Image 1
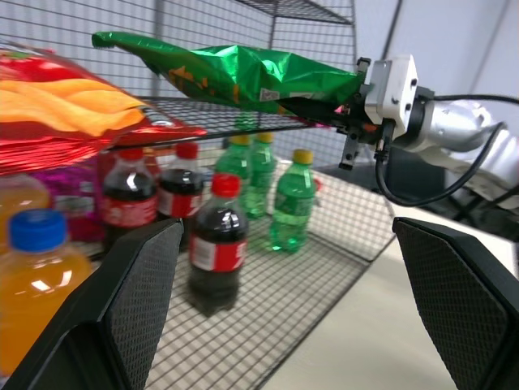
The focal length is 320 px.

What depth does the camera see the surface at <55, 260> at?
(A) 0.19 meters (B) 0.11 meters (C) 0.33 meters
(A)
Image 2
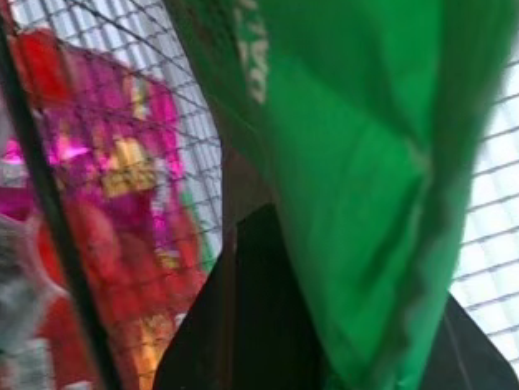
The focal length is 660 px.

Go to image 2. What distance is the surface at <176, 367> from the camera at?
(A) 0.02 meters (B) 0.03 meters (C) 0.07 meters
(C)
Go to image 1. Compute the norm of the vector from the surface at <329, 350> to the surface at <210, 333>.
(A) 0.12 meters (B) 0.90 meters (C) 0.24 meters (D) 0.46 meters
(A)
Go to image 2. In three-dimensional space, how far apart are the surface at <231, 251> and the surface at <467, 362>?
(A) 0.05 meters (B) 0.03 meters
(B)
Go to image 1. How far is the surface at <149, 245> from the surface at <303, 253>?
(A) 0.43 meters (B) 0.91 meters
(A)
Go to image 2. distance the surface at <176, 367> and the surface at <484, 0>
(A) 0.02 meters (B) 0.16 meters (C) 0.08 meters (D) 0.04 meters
(D)
